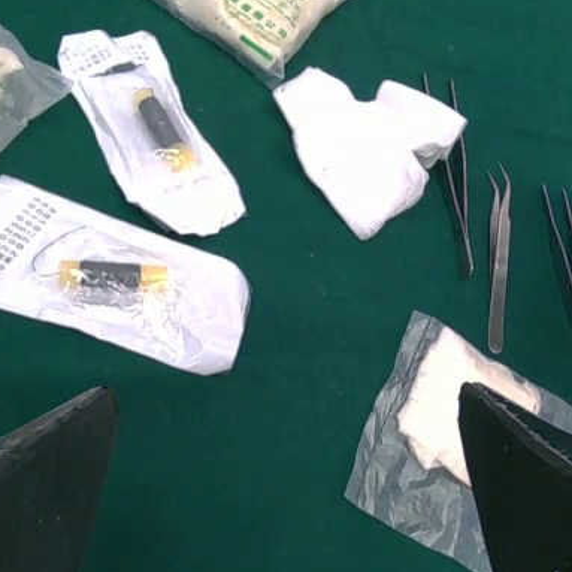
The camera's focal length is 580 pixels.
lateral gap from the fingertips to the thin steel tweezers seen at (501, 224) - right 11.6 cm
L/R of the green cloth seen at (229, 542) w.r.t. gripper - left
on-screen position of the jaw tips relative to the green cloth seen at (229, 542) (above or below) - above
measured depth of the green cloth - 22.4 cm
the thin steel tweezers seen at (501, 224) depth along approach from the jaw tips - 18.0 cm
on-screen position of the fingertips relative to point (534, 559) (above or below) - above
